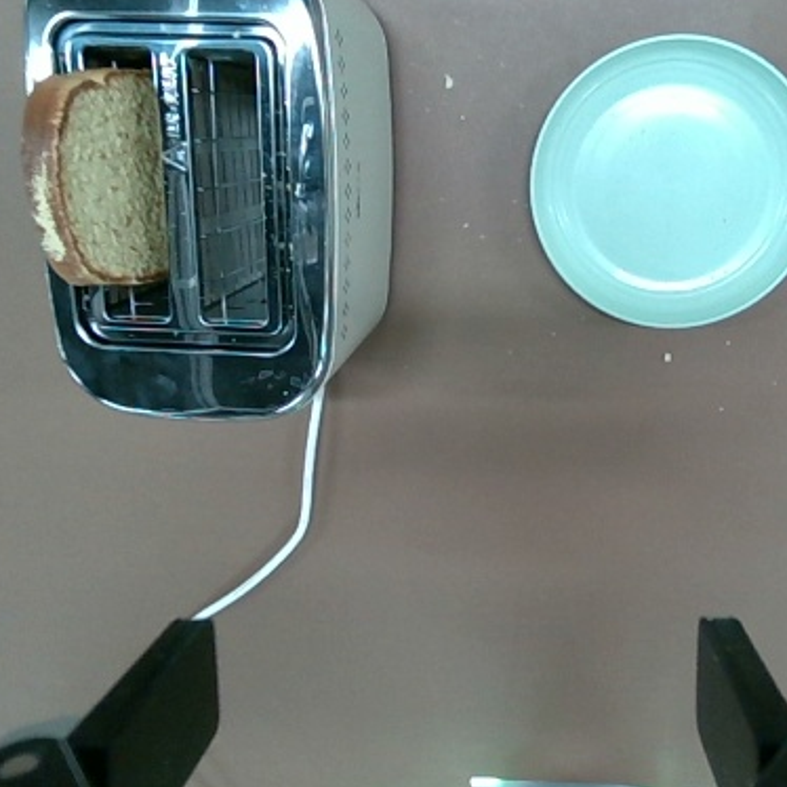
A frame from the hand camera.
(1) So between the bread slice seen at (91, 123) and the round pale mint-green plate seen at (676, 190), which one is the smaller item in reality?
(A) the bread slice
(B) the round pale mint-green plate
Solution: (A) the bread slice
(2) Moving the bread slice seen at (91, 123) so it sits at the round pale mint-green plate seen at (676, 190): farther from the camera, or closer to the camera?
(A) closer
(B) farther
Solution: (B) farther
(3) Hey, how would you shift the toaster seen at (264, 55) so it ends up where the bread slice seen at (91, 123) is? Use the camera's left/right, up/down and forward/back.
(A) left by 7.7 centimetres, down by 3.6 centimetres, back by 1.4 centimetres
(B) left by 7.7 centimetres, up by 3.6 centimetres, back by 1.4 centimetres
(C) right by 7.7 centimetres, up by 3.6 centimetres, back by 1.4 centimetres
(D) right by 7.7 centimetres, down by 3.6 centimetres, back by 1.4 centimetres
Solution: (A) left by 7.7 centimetres, down by 3.6 centimetres, back by 1.4 centimetres
